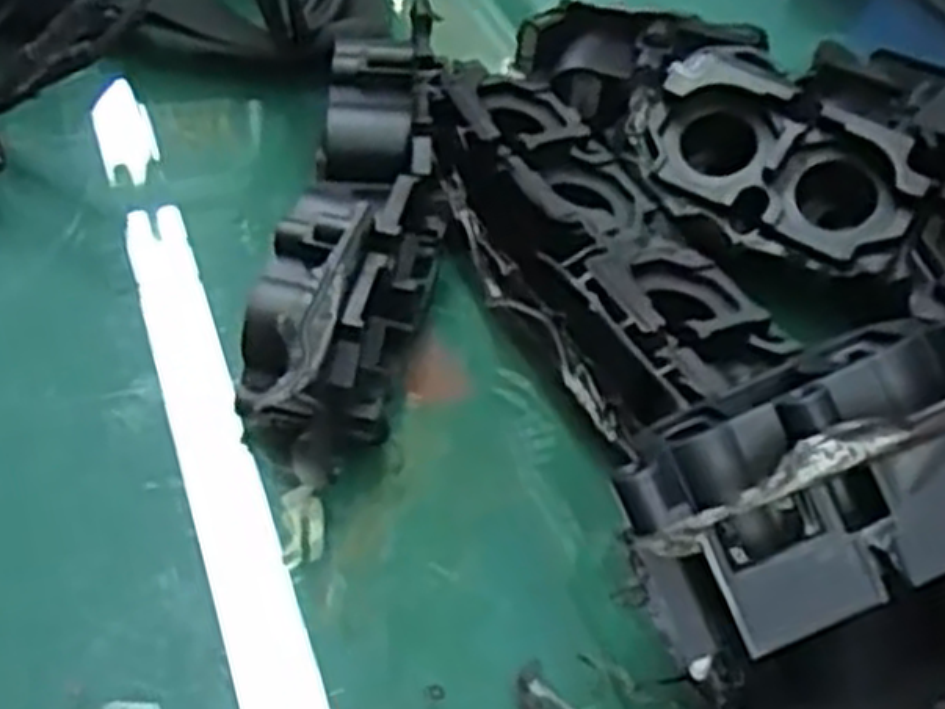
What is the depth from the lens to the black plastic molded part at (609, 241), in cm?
41.5
